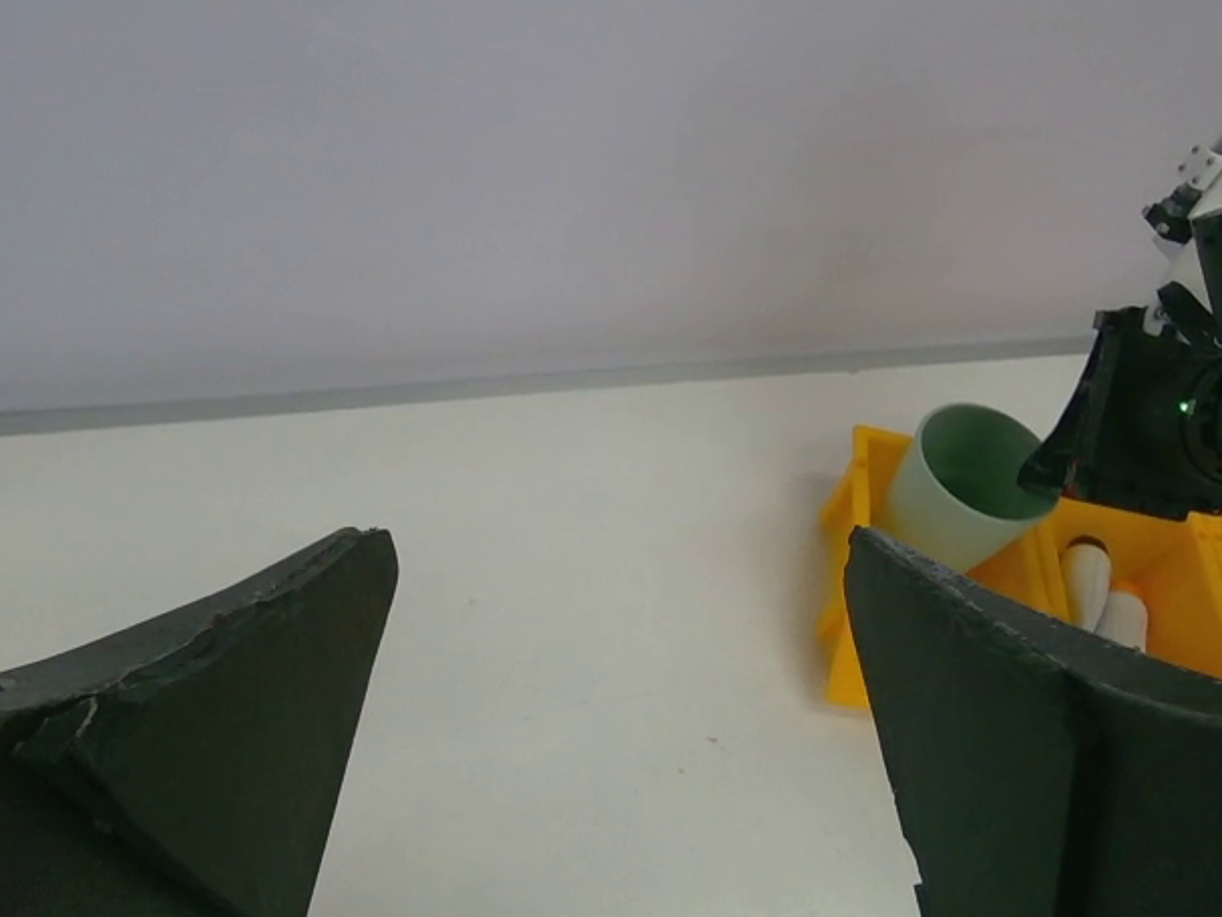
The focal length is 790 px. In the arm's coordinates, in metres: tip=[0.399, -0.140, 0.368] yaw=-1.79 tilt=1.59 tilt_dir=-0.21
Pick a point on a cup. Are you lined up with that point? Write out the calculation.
Cup: at (957, 505)
Going straight down, the gripper lands at: (533, 914)
Error right in the image ≈ 0.226 m
Error up in the image ≈ 0.195 m
Image right, in the arm's axes = (cos(yaw), sin(yaw)) = (cos(-1.79), sin(-1.79)) = (-0.217, -0.976)
Image up, in the arm's axes = (-sin(yaw), cos(yaw)) = (0.976, -0.217)
Move = error right * image right + error up * image up = 0.226 * (-0.217, -0.976) + 0.195 * (0.976, -0.217) = (0.141, -0.263) m
New position = tip + move = (0.399, -0.140) + (0.141, -0.263) = (0.540, -0.403) m
Distance to move = sqrt(0.141^2 + (-0.263)^2) = 0.298 m
Lined up (within 0.02 m)? 0.298 >= 0.02, so no
